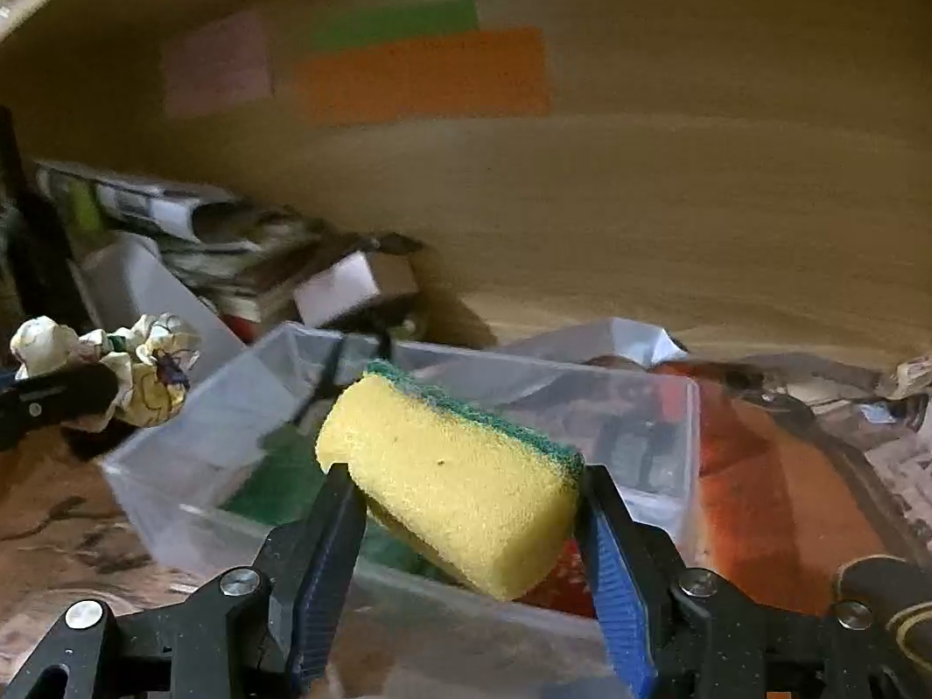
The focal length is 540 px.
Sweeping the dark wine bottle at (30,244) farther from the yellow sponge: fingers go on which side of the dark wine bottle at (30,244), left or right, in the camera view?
right
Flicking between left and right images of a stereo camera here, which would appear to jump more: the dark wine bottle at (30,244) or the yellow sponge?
the yellow sponge
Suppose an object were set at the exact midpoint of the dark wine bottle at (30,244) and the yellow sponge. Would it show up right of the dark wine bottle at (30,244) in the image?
yes
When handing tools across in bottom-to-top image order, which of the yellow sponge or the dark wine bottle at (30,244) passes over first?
the yellow sponge
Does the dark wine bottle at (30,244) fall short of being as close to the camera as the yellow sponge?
yes
